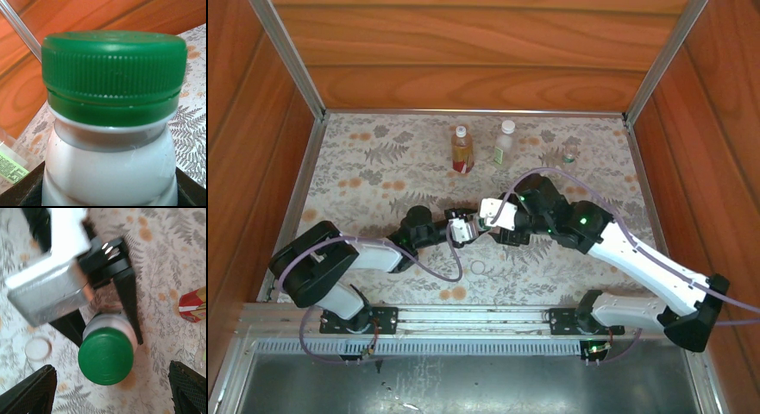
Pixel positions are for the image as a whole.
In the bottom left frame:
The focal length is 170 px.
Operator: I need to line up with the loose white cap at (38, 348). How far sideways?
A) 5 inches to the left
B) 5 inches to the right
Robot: A
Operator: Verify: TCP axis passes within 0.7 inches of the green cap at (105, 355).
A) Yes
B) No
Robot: A
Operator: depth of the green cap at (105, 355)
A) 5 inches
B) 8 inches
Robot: A
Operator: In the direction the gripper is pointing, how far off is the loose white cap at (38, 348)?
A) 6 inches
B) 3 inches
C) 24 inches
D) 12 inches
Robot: A
